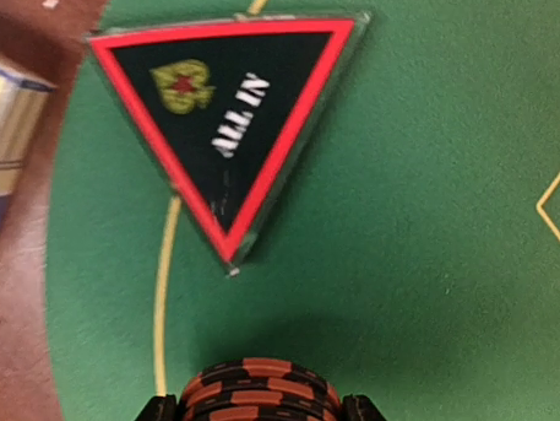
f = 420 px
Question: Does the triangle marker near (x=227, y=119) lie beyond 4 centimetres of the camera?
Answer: yes

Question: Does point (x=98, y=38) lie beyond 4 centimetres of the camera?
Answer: yes

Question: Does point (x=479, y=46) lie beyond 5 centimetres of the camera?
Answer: yes

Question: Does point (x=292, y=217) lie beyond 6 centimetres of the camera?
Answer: yes

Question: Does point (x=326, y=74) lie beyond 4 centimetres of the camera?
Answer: yes

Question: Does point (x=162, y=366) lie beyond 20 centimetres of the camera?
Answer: no

